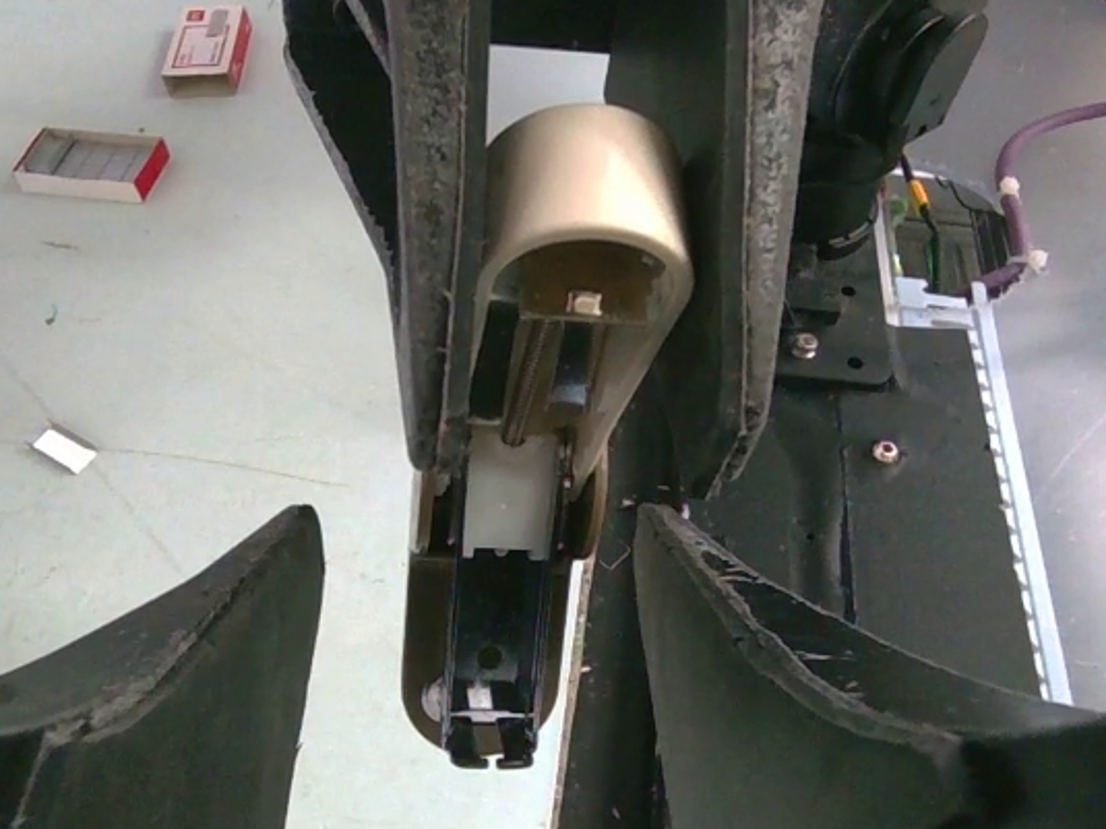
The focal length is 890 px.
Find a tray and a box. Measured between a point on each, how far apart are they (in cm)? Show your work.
Tray: pixel (91, 166), depth ≈ 45.3 cm
Box: pixel (207, 44), depth ≈ 50.0 cm
Offset across the image ≈ 9.4 cm
Depth offset = 50.0 - 45.3 = 4.7 cm
Total distance = sqrt(offset across the image^2 + depth offset^2) = sqrt(9.4^2 + 4.7^2) = 10.5 cm
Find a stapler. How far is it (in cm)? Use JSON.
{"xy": [577, 230], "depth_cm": 8.0}
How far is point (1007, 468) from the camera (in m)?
0.341
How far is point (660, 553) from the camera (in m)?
0.123
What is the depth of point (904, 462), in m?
0.342
